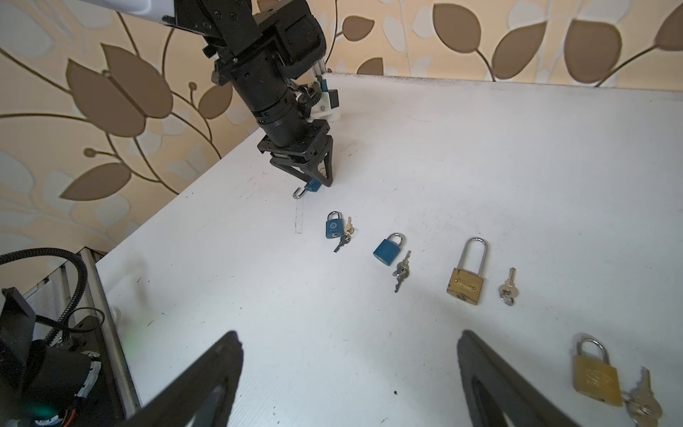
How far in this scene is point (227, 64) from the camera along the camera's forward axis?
0.251 meters

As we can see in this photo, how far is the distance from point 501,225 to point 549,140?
0.167 meters

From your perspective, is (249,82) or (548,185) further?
(548,185)

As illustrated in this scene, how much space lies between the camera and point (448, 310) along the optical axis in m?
0.248

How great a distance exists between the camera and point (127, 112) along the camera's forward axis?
0.484 metres

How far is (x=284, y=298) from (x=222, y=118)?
52.0cm

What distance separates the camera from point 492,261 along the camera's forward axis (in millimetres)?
266

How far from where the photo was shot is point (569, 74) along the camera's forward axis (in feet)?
1.388

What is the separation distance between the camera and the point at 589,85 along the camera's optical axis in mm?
417

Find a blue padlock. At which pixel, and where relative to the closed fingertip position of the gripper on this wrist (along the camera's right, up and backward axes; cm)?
(334, 224), offset (-2.2, 2.7, -25.3)

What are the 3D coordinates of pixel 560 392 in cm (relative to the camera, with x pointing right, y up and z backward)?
(16.7, -13.9, -19.1)

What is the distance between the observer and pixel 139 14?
0.188 metres

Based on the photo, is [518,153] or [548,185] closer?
[548,185]

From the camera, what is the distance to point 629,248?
0.782 ft

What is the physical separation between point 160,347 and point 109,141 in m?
0.410

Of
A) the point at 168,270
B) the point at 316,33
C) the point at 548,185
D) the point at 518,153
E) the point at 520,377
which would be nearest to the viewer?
the point at 520,377

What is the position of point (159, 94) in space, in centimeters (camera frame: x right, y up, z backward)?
(-41.1, 22.6, -51.4)

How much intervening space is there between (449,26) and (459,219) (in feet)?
1.339
